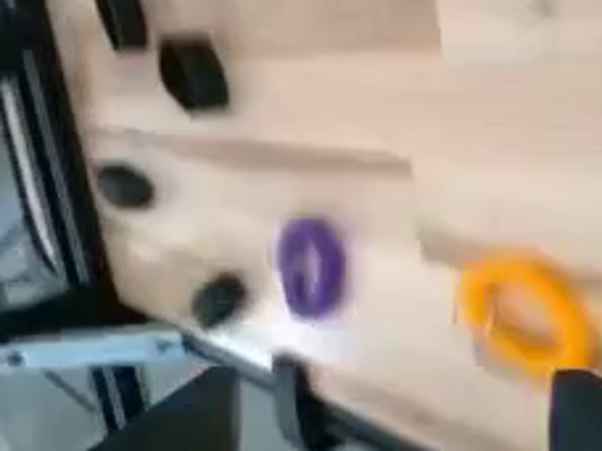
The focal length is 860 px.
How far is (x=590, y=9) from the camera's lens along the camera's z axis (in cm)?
26.2

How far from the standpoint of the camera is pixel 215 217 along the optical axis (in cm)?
51.0

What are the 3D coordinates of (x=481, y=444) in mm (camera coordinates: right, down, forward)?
(78, 95, 365)

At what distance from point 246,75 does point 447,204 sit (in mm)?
144

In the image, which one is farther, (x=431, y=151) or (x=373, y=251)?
(x=373, y=251)

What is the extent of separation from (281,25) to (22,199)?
0.431 metres

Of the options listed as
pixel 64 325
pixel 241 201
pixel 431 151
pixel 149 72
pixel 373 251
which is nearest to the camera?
pixel 431 151

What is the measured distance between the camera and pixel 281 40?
1.317ft

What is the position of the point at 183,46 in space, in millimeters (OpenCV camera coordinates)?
(-62, -94, 455)

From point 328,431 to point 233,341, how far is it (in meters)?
0.096

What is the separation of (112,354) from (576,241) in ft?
1.366

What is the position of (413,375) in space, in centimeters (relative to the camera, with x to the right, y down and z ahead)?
(5.2, 6.9, 39.2)

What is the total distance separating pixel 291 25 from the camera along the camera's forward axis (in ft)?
1.286

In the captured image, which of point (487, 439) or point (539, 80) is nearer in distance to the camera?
point (539, 80)

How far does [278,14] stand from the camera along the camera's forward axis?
1.302 ft

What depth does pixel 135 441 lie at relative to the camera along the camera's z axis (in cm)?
8.1

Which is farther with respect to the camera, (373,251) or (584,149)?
(373,251)

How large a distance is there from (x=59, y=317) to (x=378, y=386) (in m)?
0.342

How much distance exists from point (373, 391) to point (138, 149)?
0.245m

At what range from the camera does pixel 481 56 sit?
0.304 meters

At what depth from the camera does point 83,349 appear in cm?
62.6

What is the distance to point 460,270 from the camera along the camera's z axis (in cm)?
34.6

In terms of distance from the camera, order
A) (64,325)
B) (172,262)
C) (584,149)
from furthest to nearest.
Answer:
(64,325) → (172,262) → (584,149)
